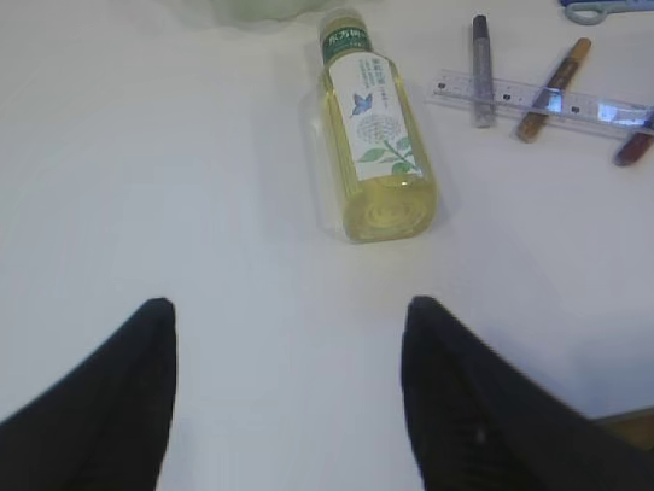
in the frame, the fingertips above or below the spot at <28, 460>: above
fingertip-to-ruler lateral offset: 232 mm right
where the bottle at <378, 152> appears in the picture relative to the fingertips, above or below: above
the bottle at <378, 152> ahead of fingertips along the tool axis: 264 mm
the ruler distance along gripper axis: 346 mm
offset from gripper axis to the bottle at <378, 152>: 61 mm right, 47 mm down
